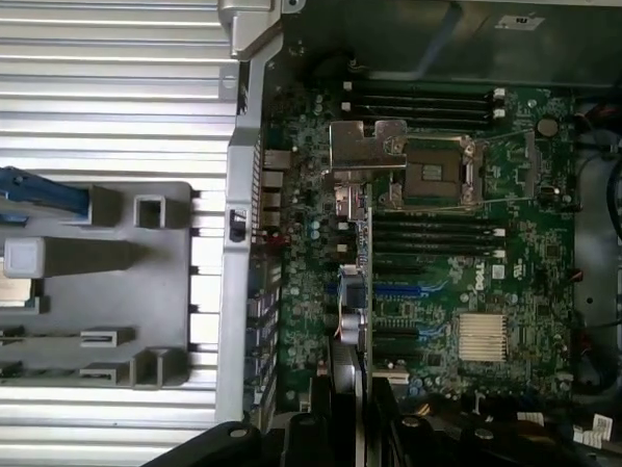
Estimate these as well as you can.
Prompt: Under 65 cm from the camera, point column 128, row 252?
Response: Yes

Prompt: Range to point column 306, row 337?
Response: 39.8 cm.

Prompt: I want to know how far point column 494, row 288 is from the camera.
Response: Roughly 39.7 cm from the viewpoint.

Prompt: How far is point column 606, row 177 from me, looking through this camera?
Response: Roughly 39.9 cm.

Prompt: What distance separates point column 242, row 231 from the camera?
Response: Around 25.3 cm.

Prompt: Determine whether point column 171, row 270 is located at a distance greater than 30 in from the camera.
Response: No

